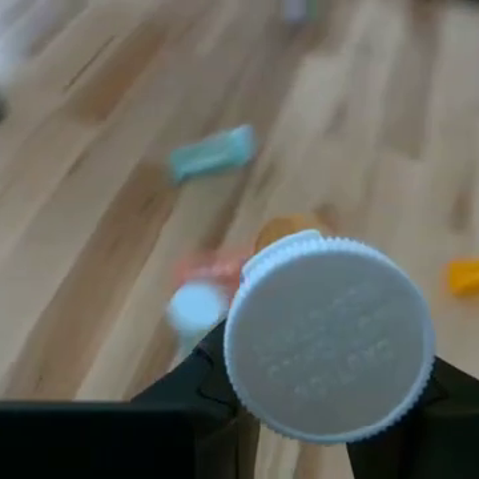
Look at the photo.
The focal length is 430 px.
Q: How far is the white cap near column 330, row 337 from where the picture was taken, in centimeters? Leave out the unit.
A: 5.7
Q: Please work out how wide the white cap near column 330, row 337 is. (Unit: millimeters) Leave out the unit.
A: 28
